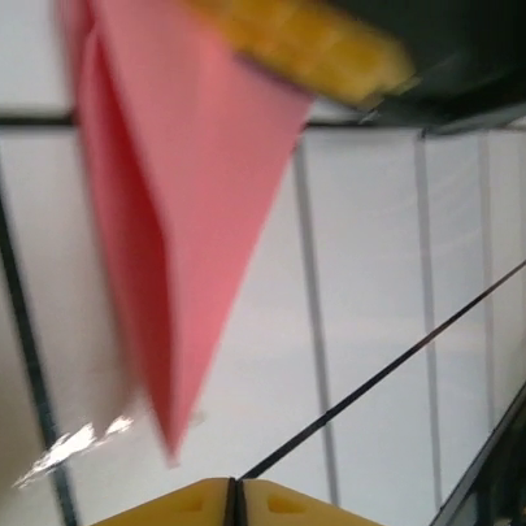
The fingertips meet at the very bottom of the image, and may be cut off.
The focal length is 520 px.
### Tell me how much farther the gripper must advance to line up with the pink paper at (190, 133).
Roughly 2.5 in

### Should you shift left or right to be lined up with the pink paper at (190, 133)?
Left

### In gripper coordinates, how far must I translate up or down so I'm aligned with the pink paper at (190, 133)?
2.2 in up

